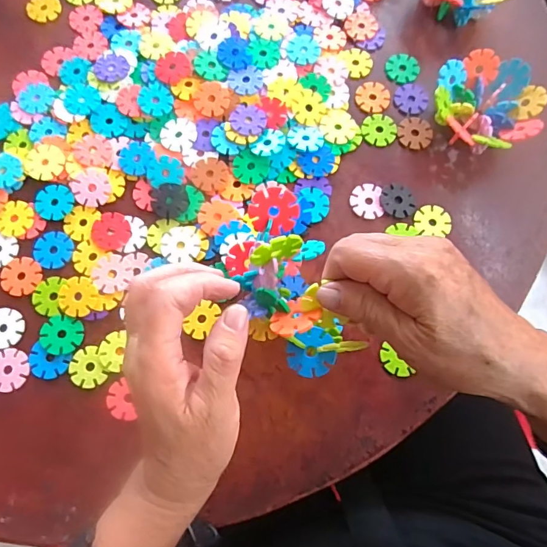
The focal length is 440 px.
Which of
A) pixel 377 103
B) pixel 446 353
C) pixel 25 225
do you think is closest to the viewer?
pixel 446 353

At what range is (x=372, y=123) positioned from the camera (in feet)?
1.315

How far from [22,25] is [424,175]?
40.2cm

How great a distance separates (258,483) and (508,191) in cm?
32.4

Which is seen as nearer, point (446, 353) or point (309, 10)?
point (446, 353)

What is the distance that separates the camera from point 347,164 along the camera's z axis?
0.392 metres

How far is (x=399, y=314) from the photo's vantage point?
219 millimetres

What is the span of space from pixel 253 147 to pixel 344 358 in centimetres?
19.2

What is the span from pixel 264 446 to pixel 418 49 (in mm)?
393

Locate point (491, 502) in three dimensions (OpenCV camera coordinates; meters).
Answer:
(0.184, 0.193, 0.368)

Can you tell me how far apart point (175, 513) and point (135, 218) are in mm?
233

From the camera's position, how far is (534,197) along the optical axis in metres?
0.390

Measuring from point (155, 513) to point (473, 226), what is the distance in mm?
322

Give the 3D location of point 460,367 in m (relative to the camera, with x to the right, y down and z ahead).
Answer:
(0.089, 0.045, 0.209)

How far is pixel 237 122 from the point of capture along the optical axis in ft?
1.262

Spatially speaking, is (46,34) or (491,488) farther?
(46,34)

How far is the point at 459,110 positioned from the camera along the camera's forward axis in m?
0.380

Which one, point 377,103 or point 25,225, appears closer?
point 25,225

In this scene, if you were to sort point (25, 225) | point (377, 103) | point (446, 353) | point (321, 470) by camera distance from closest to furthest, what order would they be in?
1. point (446, 353)
2. point (321, 470)
3. point (25, 225)
4. point (377, 103)

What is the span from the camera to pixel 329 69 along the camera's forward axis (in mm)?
409

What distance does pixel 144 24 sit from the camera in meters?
0.421

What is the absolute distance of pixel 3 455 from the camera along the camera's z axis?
0.318m

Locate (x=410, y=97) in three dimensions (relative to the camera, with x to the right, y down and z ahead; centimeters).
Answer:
(12.7, -16.2, 40.9)
